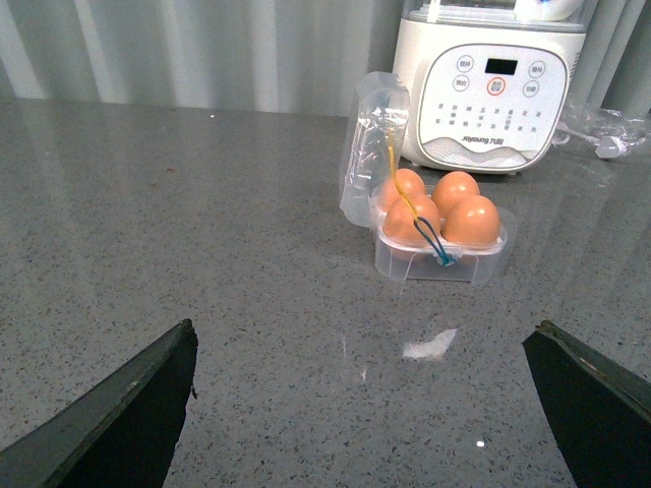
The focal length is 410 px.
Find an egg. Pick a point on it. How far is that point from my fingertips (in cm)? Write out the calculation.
Where the fingertips would meet: at (360, 335), depth ~ 10.2 cm
Egg: at (471, 226), depth ~ 30.0 cm
Ahead = object depth - fingertip depth = 30.0 - 10.2 = 19.8 cm
Right of the fingertips ~ 10.0 cm
Down from the fingertips ~ -3.9 cm
Distance = sqrt(ahead**2 + right**2 + down**2) = sqrt(19.8**2 + 10.0**2 + (-3.9)**2) = 22.5 cm
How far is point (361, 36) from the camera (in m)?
0.675
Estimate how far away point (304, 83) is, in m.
0.719
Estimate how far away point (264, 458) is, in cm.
19.4
